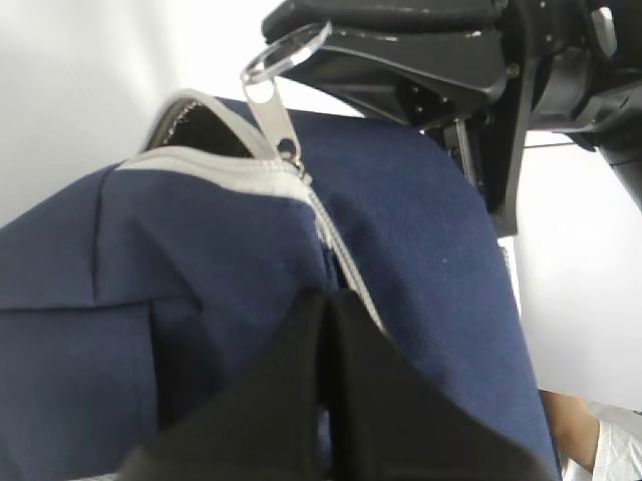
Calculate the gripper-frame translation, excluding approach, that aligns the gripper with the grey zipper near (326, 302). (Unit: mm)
The offset is 2 millimetres left and 20 millimetres up.
